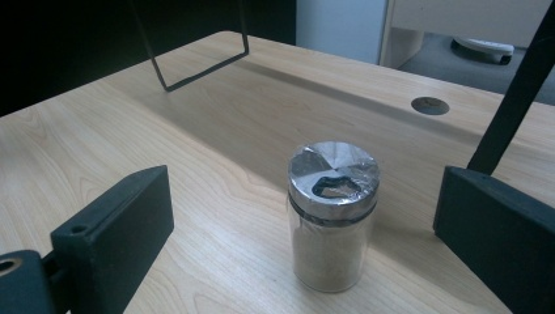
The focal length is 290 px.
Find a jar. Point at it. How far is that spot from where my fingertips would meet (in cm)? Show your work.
Where the fingertips would meet: pixel (299, 174), depth ~ 11.2 cm
Jar: pixel (331, 216), depth ~ 19.2 cm
Ahead = object depth - fingertip depth = 19.2 - 11.2 = 8.0 cm
Right of the fingertips ~ 2.8 cm
Down from the fingertips ~ 3.3 cm
Total distance = sqrt(ahead**2 + right**2 + down**2) = sqrt(8.0**2 + 2.8**2 + 3.3**2) = 9.1 cm
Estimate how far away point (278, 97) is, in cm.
53.9
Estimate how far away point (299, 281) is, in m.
0.265
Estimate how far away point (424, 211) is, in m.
0.312
